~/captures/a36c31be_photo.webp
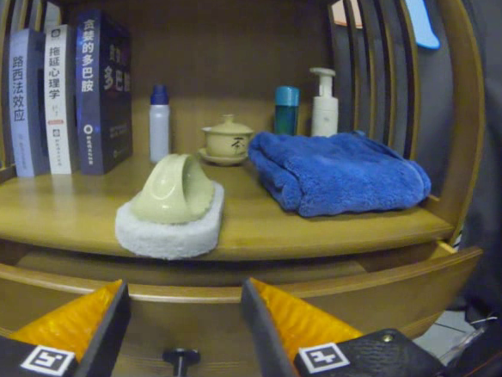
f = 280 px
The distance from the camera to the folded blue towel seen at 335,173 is 245 mm.
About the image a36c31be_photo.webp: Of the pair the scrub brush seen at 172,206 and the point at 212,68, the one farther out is the point at 212,68.
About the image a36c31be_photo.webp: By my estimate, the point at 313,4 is 457 mm from the camera.
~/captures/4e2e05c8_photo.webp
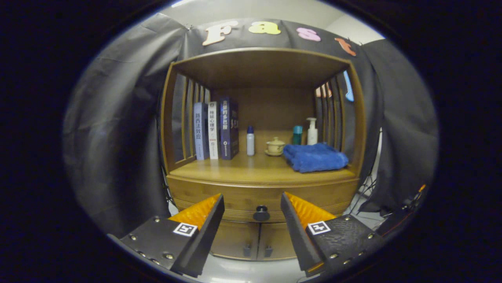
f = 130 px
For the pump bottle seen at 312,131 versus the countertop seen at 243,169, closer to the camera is the countertop.
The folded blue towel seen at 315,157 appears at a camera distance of 319 mm.
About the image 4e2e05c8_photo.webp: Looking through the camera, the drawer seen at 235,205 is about 278 mm away.
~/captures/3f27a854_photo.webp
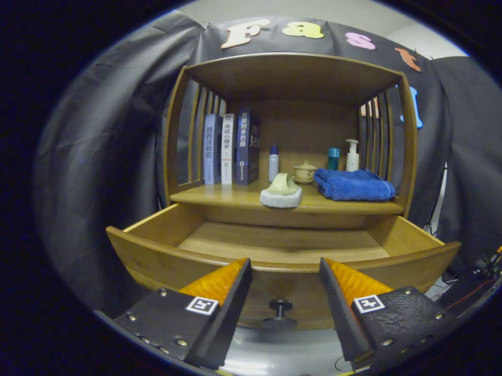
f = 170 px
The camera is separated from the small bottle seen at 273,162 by 560 mm.
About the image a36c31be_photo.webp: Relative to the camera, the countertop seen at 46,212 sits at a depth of 200 mm.
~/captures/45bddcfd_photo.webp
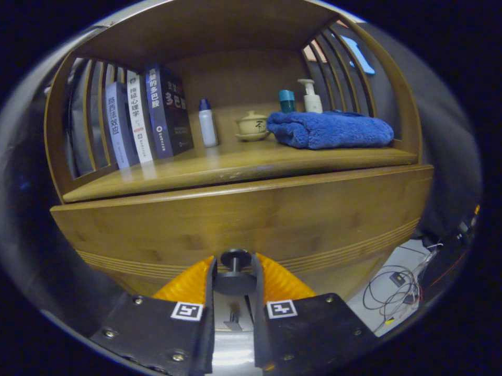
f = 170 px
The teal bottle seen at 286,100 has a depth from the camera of 361 mm.
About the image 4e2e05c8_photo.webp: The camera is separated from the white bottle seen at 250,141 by 539 mm.
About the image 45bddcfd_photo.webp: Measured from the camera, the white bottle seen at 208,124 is 358 mm away.
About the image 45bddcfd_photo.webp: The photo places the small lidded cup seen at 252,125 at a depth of 348 mm.
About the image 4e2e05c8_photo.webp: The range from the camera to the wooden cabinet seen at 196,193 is 285 mm.
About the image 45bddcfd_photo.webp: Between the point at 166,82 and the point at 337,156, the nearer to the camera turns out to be the point at 337,156.
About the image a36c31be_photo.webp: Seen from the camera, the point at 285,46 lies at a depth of 481 mm.
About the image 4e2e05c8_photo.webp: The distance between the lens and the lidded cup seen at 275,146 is 512 mm.
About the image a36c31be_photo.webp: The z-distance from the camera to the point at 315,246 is 199 mm.
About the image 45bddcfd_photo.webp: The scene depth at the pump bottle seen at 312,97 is 362 mm.
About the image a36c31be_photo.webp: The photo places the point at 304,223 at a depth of 232 mm.
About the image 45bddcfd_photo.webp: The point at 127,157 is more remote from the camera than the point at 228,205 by 155 mm.
